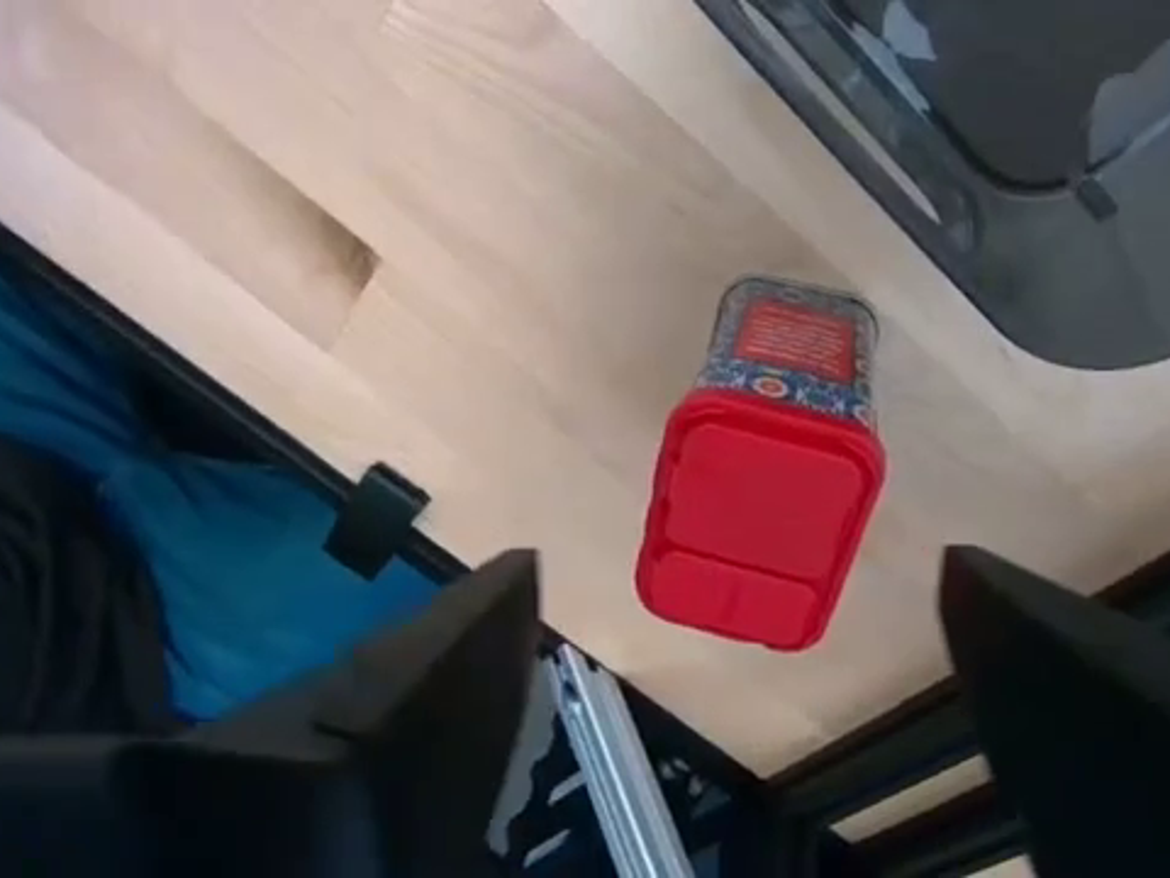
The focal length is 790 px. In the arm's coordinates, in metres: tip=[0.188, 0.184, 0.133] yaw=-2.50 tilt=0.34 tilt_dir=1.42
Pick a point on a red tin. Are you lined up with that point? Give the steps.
Red tin: pixel (756, 496)
Where the gripper would land: (827, 243)
Offset right in the image ≈ -0.005 m
Offset up in the image ≈ -0.029 m
Image right, in the arm's axes = (cos(yaw), sin(yaw)) = (cos(-2.50), sin(-2.50)) = (-0.801, -0.598)
Image up, in the arm's axes = (-sin(yaw), cos(yaw)) = (0.598, -0.801)
Move = offset right × image right + offset up × image up = -0.005 × (-0.801, -0.598) + (-0.029) × (0.598, -0.801) = (-0.013, 0.026) m
Target = tip + move = (0.188, 0.184) + (-0.013, 0.026) = (0.175, 0.210) m
Length of the move = √((-0.013)² + 0.026²) = 0.029 m
Lined up (within 0.02 m)? 0.029 ≥ 0.02, so no
